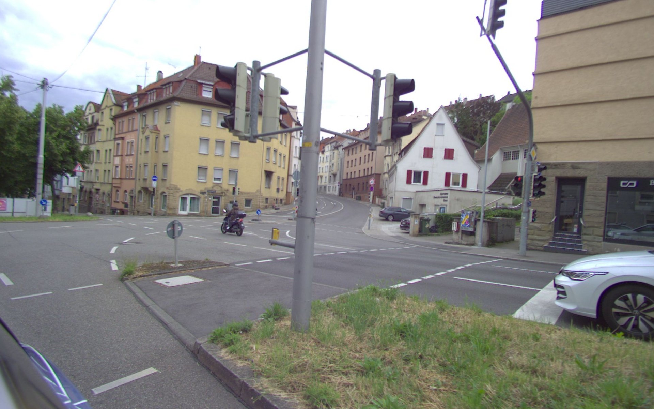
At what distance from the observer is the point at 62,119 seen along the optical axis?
100 ft

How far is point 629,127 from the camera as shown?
13.1m

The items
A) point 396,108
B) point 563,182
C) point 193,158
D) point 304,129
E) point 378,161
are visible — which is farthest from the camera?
point 378,161

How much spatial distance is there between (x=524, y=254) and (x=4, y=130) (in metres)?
38.3

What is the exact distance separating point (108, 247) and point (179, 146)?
30.9m

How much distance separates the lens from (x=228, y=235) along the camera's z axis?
15265 mm

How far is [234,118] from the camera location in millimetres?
4099

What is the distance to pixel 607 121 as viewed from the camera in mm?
13477

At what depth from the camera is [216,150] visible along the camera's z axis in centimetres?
4013

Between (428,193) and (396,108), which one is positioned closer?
(396,108)

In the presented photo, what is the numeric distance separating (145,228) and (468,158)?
3399 centimetres

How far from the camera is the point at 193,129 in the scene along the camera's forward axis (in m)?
38.9

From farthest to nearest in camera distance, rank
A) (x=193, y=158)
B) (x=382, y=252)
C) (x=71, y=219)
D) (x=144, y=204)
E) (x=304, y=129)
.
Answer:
1. (x=144, y=204)
2. (x=193, y=158)
3. (x=71, y=219)
4. (x=382, y=252)
5. (x=304, y=129)

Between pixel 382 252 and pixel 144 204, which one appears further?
pixel 144 204

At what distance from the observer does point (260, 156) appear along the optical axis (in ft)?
138

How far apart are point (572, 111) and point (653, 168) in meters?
3.50

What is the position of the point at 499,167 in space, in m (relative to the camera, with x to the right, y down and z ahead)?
(24.34, -4.78, 46.50)

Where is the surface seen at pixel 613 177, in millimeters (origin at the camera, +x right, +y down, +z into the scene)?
(11372, -984, 13231)

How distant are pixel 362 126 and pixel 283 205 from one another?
45387 mm

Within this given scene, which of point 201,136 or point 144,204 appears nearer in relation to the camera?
point 201,136

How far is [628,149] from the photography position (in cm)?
1302

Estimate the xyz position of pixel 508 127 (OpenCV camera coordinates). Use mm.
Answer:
(26657, -10578, 48632)

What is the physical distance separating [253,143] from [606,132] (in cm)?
3459
